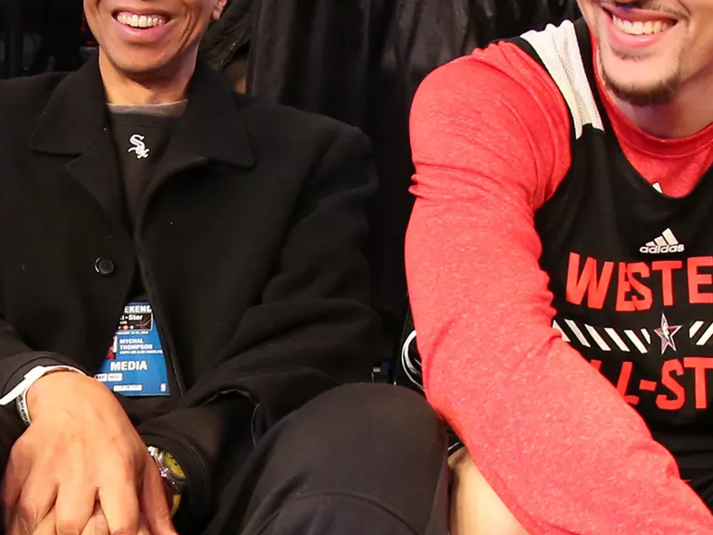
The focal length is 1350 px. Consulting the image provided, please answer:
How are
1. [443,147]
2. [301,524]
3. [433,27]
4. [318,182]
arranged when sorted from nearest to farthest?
[301,524], [443,147], [318,182], [433,27]

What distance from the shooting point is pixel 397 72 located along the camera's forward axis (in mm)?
2992

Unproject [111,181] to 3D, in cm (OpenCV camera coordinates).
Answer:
(-31, -11, 173)

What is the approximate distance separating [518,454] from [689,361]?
0.36 meters

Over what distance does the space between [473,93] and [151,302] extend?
491 mm

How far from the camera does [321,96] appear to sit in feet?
9.88

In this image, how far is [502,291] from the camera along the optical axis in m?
1.30

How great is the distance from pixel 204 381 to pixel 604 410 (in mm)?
551

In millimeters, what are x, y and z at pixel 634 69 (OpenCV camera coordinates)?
(304, -216, 1458)

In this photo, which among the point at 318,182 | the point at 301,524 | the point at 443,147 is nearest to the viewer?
the point at 301,524

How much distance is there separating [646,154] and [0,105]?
2.73ft

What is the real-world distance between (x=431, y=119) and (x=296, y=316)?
0.31 meters

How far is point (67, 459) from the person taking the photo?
1.32 metres

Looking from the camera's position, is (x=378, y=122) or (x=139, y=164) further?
(x=378, y=122)

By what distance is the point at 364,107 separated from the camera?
9.92ft

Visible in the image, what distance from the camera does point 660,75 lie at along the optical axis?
4.76 feet

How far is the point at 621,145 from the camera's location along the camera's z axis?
4.98ft

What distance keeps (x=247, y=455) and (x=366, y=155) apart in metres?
0.47

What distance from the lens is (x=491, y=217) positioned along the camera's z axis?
137cm

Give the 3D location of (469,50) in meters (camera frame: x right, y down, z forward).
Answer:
(0.24, -0.47, 2.90)

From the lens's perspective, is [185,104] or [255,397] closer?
[255,397]

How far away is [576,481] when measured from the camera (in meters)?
1.17

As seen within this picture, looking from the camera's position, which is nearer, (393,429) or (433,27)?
(393,429)
